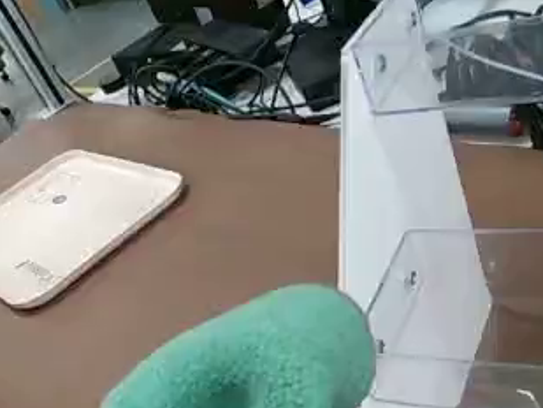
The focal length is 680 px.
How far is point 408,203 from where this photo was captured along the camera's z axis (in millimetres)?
321

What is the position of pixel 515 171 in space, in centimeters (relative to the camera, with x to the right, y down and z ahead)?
(19.8, -2.6, 54.4)

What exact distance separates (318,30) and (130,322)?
1.765 ft

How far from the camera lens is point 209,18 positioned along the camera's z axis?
3.498 ft

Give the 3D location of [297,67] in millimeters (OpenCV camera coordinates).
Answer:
(34, -170, 869)

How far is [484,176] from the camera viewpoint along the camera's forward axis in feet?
1.827

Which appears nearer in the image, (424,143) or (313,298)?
(313,298)

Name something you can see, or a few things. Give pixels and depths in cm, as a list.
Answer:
- cloth [255, 386]: 13.9 cm

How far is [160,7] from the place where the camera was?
3.916 feet

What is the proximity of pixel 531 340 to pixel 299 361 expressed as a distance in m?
0.303

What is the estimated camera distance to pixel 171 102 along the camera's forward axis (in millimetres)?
975

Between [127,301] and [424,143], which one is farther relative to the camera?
[127,301]

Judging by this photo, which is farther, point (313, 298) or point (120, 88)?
point (120, 88)

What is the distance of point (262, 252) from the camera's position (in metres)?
0.588

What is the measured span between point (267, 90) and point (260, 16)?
0.223 metres

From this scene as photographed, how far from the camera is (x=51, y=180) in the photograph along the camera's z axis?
91.3 cm

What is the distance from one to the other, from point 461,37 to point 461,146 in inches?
14.09

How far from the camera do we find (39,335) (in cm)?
61.9
